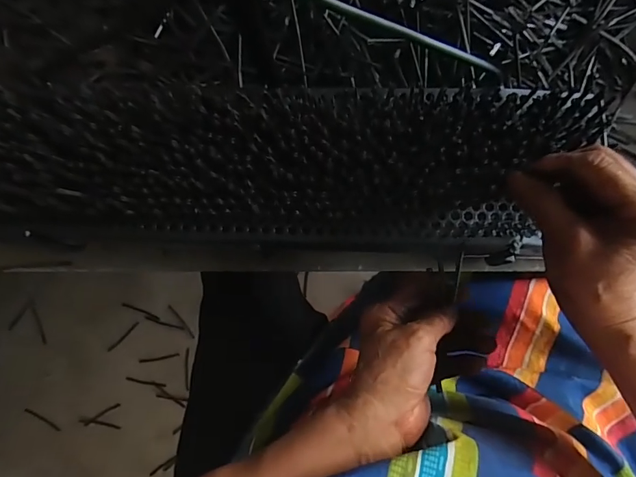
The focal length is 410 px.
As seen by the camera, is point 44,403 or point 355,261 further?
point 44,403

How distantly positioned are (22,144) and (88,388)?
3.057 feet

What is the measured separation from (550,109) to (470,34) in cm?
11.9

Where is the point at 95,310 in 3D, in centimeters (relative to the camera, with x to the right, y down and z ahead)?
(-55.1, 17.9, 102.8)

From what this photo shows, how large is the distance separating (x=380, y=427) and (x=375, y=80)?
330 millimetres

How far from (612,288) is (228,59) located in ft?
1.320

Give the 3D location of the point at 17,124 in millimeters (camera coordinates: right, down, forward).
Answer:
(-261, -100, 363)

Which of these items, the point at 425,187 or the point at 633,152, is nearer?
the point at 425,187

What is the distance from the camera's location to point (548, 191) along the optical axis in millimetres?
255

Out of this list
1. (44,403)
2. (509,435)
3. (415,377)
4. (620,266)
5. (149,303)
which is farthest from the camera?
(44,403)

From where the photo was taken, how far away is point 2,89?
36.3cm

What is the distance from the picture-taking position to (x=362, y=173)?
0.337 meters

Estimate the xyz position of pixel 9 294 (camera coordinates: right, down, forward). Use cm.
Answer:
(-74.9, 13.6, 101.2)

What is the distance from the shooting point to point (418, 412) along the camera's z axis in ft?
0.917

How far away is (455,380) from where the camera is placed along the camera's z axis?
40.7cm

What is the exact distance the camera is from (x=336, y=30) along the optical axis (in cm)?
41.5

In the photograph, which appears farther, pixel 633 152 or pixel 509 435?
pixel 633 152

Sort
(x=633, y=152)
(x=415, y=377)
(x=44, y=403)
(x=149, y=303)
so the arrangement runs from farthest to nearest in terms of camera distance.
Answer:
(x=44, y=403) > (x=149, y=303) > (x=633, y=152) > (x=415, y=377)

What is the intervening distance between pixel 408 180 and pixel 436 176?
2.3 cm

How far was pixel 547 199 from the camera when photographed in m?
0.256

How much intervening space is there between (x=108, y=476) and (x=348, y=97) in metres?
1.266

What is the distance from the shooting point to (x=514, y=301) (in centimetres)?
43.1

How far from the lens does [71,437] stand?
1.100 m
